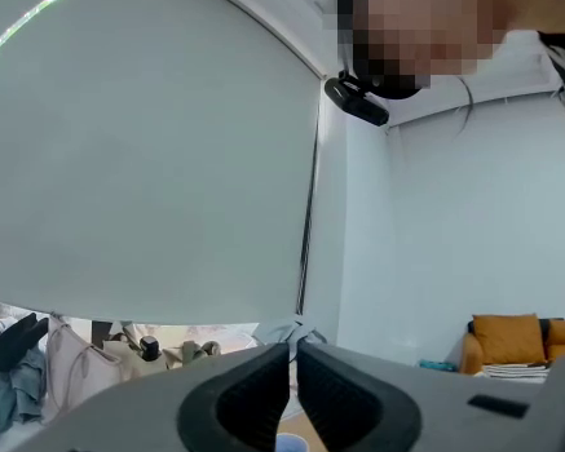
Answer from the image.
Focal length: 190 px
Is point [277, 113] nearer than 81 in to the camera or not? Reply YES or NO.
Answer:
YES
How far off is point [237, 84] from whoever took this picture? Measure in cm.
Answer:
92 cm
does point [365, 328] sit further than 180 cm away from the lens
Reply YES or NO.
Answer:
NO
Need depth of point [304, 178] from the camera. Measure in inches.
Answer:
48 in
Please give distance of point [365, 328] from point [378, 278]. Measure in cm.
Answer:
38 cm
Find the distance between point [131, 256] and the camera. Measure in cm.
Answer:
54 cm
